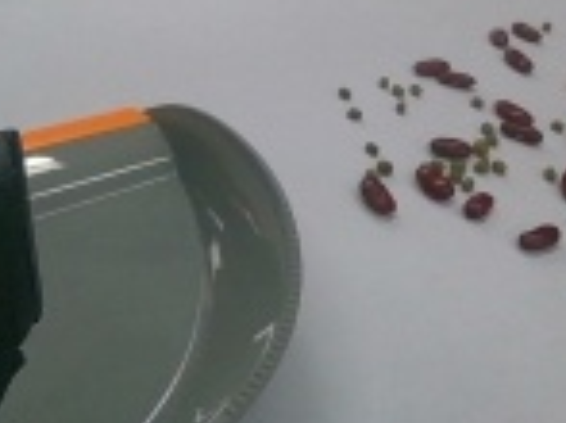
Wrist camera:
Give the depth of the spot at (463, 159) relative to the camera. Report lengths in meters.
Approximately 0.293 meters
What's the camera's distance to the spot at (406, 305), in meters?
Approximately 0.236 meters
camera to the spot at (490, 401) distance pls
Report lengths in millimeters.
Approximately 213 millimeters
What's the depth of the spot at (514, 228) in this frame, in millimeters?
Approximately 266 millimeters
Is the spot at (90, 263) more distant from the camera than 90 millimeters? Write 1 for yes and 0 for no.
1
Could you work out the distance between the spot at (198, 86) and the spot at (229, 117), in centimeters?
Approximately 2.3 centimeters
